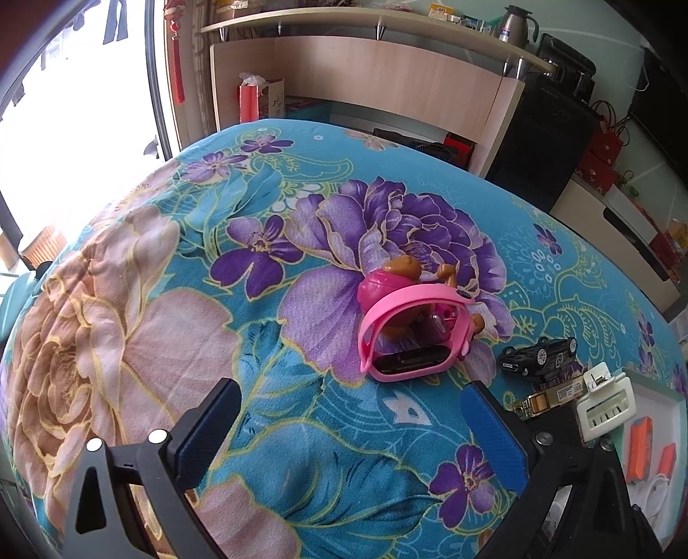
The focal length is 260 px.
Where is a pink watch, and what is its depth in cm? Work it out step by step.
Pixel: (428, 360)
Endpoints: (357, 338), (473, 324)
Span in pixels = √((473 − 357)² + (338 − 324)²) = 117 px
True span ≈ 5.9 cm
Distance = focal length × true span / span in pixels = 260 × 5.9 / 117 = 13.1 cm
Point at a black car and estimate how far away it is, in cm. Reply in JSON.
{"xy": [541, 361], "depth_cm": 12.9}
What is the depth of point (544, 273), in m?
0.212
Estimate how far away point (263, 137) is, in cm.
29.2
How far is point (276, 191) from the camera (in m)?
0.223
